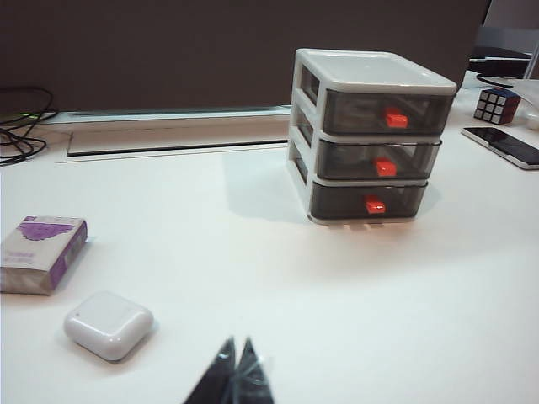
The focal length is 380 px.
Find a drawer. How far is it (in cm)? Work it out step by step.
Position in the image: (407, 160)
Endpoints: (317, 159), (434, 161)
Span in pixels = √((434 − 317)² + (161 − 159)²) = 117 px
Physical span ≈ 12.0 cm
Depth = focal length × physical span / span in pixels = 380 × 12.0 / 117 = 39.0 cm
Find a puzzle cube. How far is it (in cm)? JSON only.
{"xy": [498, 103], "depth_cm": 79.2}
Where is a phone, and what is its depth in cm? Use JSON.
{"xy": [517, 151], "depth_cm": 65.1}
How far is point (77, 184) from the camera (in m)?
0.47
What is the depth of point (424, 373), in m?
0.28
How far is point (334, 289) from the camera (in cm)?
34.5
